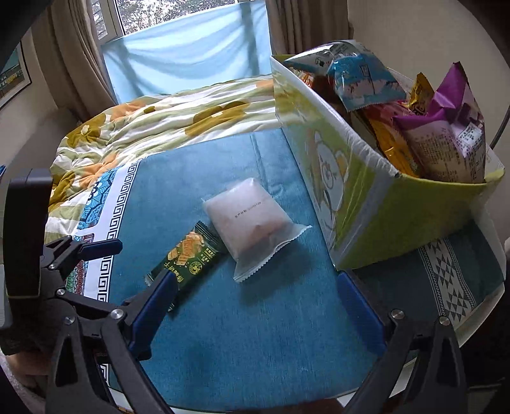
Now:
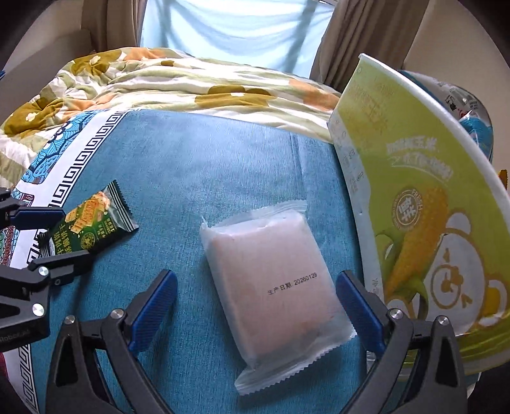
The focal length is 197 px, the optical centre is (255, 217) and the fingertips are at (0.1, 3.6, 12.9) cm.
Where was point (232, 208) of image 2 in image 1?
[220, 191]
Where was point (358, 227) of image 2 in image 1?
[302, 174]
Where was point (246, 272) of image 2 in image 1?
[224, 212]
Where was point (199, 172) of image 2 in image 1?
[199, 180]
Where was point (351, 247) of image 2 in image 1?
[302, 188]
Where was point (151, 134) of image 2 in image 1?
[163, 169]
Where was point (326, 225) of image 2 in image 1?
[282, 181]
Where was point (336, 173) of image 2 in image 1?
[286, 147]
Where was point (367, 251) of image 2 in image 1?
[307, 185]
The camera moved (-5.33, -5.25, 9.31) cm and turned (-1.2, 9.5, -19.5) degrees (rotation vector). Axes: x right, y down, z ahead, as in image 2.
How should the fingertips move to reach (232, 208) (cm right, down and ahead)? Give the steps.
Same point in image 1: (220, 191)
Lens distortion: small
Corrected for the turn = (220, 191) rotated by (1.2, -9.5, 19.5) degrees = (198, 169)
Disparity in y = 169 - 208 = -39 px
Pixels from centre = 169 - 217 = -48 px
Depth = (focal length · move down - pixels from centre · move ahead) / disparity = (197 · (-5.25) - (-48) · 9.31) / (-39) = (-1034.25 - (-446.88)) / (-39) = -587.37 / (-39) = 15.1 cm
Right of the camera = (x - centre x) · depth / focal length = (232 - 255) · 15.1 / 197 = -1.8 cm
Down from the camera = (y - centre y) · depth / focal length = (208 - 217) · 15.1 / 197 = -0.7 cm
Offset = (right, down, depth) - fingertips = (-1.8, -0.7, 15.1) - (0.1, 3.6, 12.9) = (-1.9, -4.3, 2.2) cm
Would the fingertips close on that exact spot? no
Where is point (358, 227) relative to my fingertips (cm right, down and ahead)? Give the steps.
Same point in image 1: (302, 174)
Lens distortion: too large to triangulate
Depth by eye ≈ 15.5 cm
Right of the camera ≈ 9.0 cm
Down from the camera ≈ 0.8 cm
Offset = (right, down, depth) - fingertips = (9.0, 0.8, 15.5) - (0.1, 3.6, 12.9) = (8.9, -2.8, 2.6) cm
Would the fingertips close on that exact spot? no
